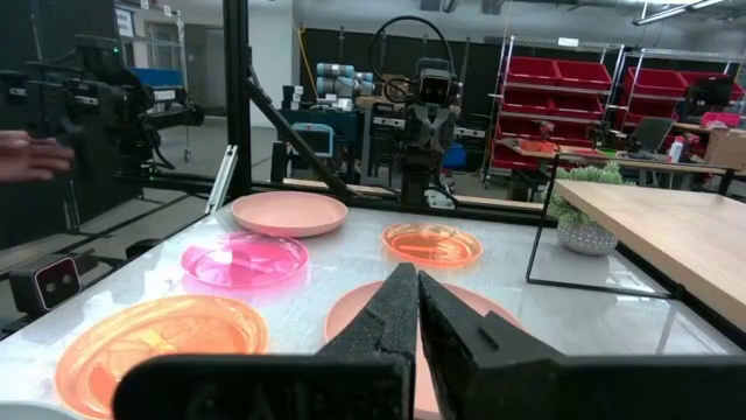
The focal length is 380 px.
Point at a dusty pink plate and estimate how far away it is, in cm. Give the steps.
Location: (283, 214)
Endpoints: (233, 214), (346, 214)
Size in pixels = 346 - 233 = 113 px
True size ≈ 18.6 cm
Distance = focal length · true size / size in pixels = 380 · 18.6 / 113 = 62.5 cm
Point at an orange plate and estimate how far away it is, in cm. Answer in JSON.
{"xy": [182, 324], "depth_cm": 35.5}
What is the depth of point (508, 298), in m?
0.456
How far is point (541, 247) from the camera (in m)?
0.616
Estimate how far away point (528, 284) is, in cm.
49.6
